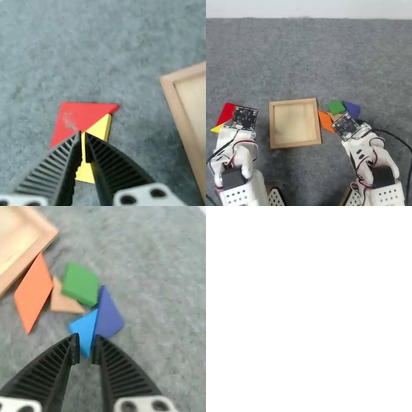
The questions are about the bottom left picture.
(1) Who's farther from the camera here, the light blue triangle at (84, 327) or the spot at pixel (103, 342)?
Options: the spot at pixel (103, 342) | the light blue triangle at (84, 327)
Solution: the light blue triangle at (84, 327)
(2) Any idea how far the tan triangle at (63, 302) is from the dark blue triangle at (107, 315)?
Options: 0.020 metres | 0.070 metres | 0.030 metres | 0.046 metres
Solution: 0.046 metres
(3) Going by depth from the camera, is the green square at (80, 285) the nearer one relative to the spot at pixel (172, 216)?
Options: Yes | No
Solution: Yes
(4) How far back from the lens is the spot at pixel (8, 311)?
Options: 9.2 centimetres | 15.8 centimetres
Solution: 15.8 centimetres
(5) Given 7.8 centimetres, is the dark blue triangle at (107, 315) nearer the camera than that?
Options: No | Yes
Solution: No
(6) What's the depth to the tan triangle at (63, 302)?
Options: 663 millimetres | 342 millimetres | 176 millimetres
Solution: 176 millimetres
